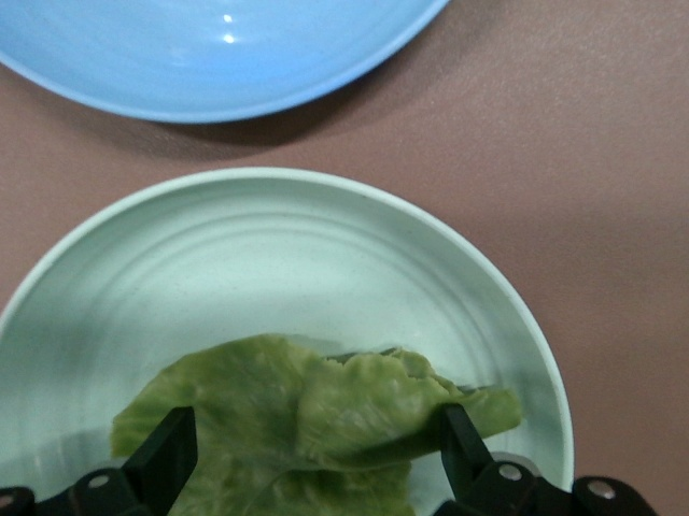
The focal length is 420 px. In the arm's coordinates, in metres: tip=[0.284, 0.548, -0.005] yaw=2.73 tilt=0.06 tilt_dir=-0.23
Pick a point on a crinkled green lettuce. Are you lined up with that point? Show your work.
Crinkled green lettuce: at (312, 414)
Where the gripper would land: (319, 411)
Offset right in the image ≈ 0.001 m
Offset up in the image ≈ 0.012 m
Image right, in the arm's axes = (cos(yaw), sin(yaw)) = (cos(2.73), sin(2.73)) = (-0.916, 0.400)
Image up, in the arm's axes = (-sin(yaw), cos(yaw)) = (-0.400, -0.916)
Move = offset right × image right + offset up × image up = 0.001 × (-0.916, 0.400) + 0.012 × (-0.400, -0.916) = (-0.006, -0.011) m
Target = tip + move = (0.284, 0.548) + (-0.006, -0.011) = (0.278, 0.537) m
Length of the move = √((-0.006)² + (-0.011)²) = 0.013 m
Lined up (within 0.02 m)? 0.013 < 0.02, so yes
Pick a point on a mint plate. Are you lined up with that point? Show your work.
Mint plate: at (268, 231)
Where the gripper would land: (319, 411)
Offset right in the image ≈ -0.015 m
Offset up in the image ≈ 0.071 m
Image right, in the arm's axes = (cos(yaw), sin(yaw)) = (cos(2.73), sin(2.73)) = (-0.916, 0.400)
Image up, in the arm's axes = (-sin(yaw), cos(yaw)) = (-0.400, -0.916)
Move = offset right × image right + offset up × image up = -0.015 × (-0.916, 0.400) + 0.071 × (-0.400, -0.916) = (-0.015, -0.071) m
Target = tip + move = (0.284, 0.548) + (-0.015, -0.071) = (0.269, 0.477) m
Length of the move = √((-0.015)² + (-0.071)²) = 0.073 m
Lined up (within 0.02 m)? 0.073 ≥ 0.02, so no
